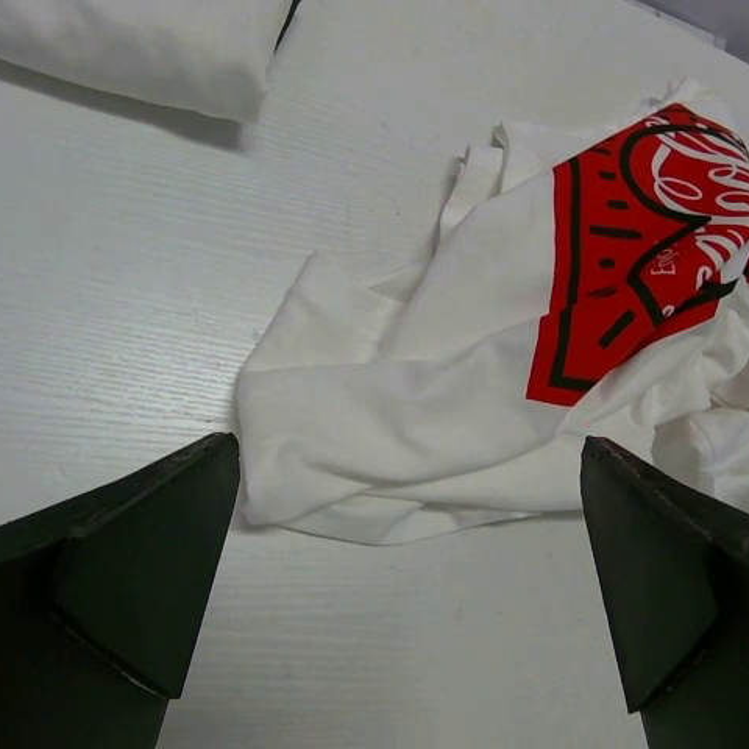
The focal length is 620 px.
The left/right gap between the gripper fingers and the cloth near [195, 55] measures 4.3 in left.
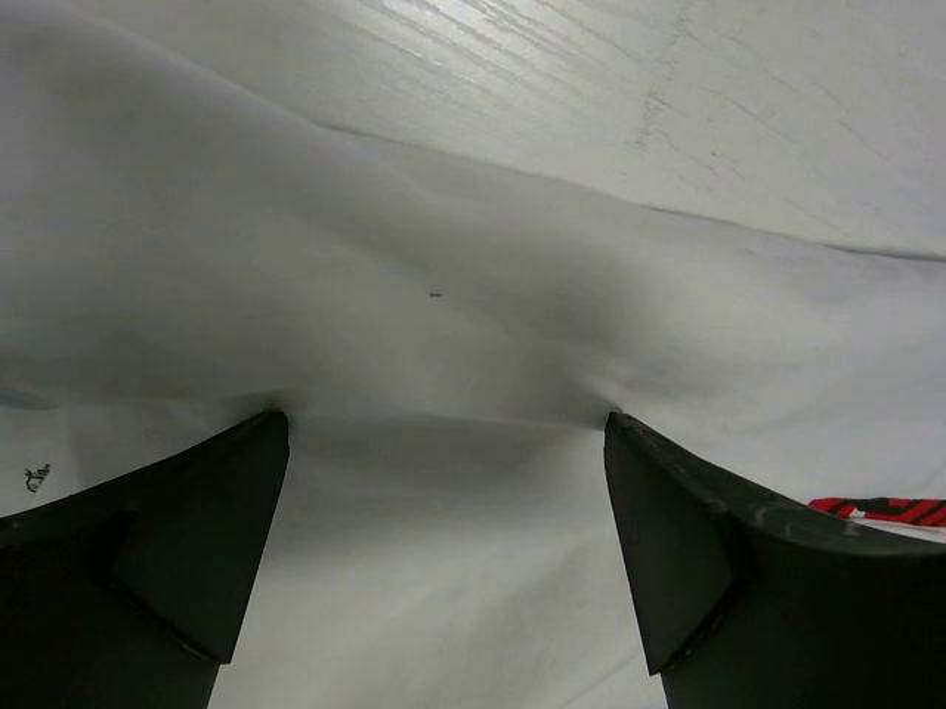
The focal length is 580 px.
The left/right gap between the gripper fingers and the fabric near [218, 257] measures 1.9 in left.
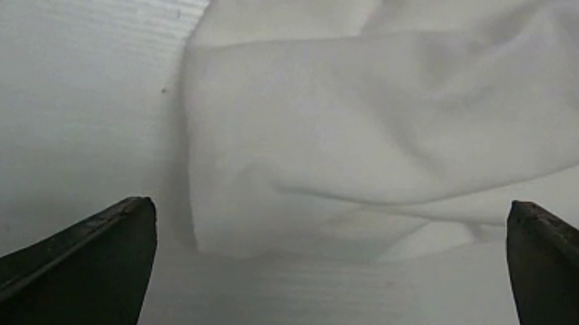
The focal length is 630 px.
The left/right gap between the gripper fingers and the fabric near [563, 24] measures 3.2 in right.
